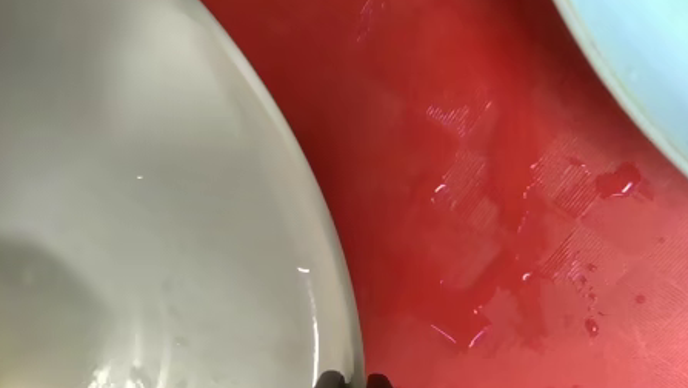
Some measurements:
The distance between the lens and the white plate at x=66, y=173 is 10.8 centimeters.
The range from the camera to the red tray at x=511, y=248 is 9.5 centimeters.
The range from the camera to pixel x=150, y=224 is 10.7 centimeters.
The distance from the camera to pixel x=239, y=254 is 10.4 centimeters.
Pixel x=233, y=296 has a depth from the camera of 10.6 centimeters.
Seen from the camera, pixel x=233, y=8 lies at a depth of 9.7 centimeters.
